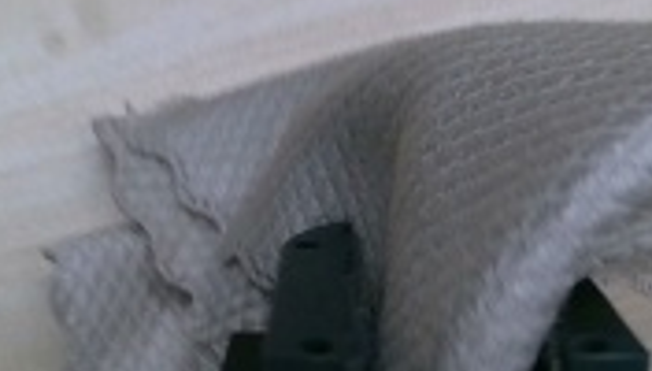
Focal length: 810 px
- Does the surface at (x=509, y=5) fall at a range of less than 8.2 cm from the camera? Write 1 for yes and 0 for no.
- 0
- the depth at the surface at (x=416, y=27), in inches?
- 6.5 in
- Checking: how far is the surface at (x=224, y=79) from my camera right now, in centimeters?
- 15.7 cm
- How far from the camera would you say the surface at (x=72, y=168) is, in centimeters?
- 14.9 cm
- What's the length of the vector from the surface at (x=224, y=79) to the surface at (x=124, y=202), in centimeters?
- 3.3 cm
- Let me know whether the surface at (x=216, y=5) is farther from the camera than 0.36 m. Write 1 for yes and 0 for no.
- 0
